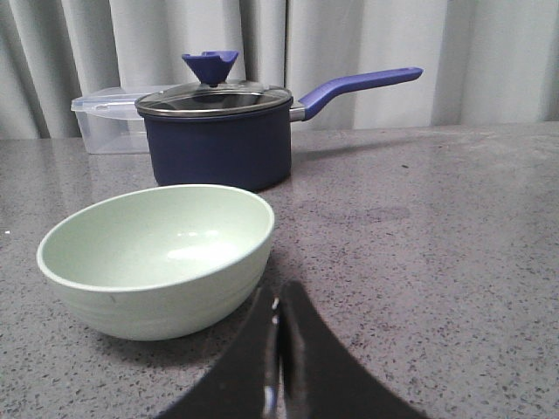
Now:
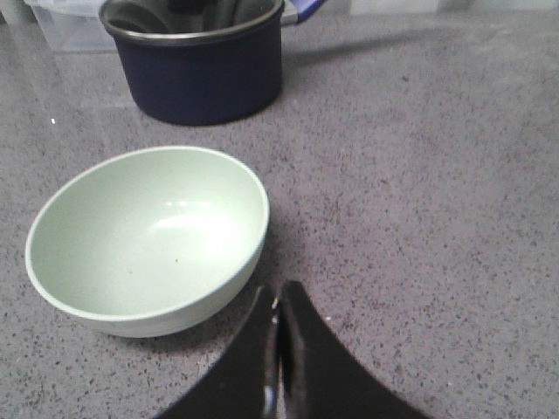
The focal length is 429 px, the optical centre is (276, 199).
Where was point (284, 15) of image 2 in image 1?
[292, 110]
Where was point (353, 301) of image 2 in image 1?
[362, 324]
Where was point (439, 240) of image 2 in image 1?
[449, 276]
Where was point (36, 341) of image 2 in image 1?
[27, 358]
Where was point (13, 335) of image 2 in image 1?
[4, 353]
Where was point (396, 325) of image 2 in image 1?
[409, 343]
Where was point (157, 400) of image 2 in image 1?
[147, 408]
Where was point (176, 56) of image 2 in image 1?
[198, 130]
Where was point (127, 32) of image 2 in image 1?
[157, 110]
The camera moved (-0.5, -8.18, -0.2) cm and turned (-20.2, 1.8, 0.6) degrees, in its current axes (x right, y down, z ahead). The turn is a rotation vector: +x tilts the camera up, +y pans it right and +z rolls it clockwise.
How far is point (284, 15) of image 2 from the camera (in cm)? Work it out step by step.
Match in image 1: (292, 110)
Lens distortion: small
Corrected for the turn = (292, 110) rotated by (20.2, -1.8, -0.6) degrees = (278, -68)
Parallax in y = -68 − 15 = -83 px
Pixels from centre = -68 − 199 = -267 px
Depth = (focal length × move down − pixels from centre × move ahead) ÷ parallax = (429 × (-8.18) − (-267) × (-0.2)) ÷ (-83) = (-3509.22 − 53.4) ÷ (-83) = -3562.62 ÷ (-83) = 42.9 cm
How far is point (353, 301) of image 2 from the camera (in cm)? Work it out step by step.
Match in image 1: (362, 324)
Lens distortion: small
Corrected for the turn = (362, 324) rotated by (20.2, -1.8, -0.6) degrees = (345, 168)
Parallax in y = 168 − 301 = -133 px
Pixels from centre = 168 − 199 = -31 px
Depth = (focal length × move down − pixels from centre × move ahead) ÷ parallax = (429 × (-8.18) − (-31) × (-0.2)) ÷ (-133) = (-3509.22 − 6.2) ÷ (-133) = -3515.42 ÷ (-133) = 26.4 cm
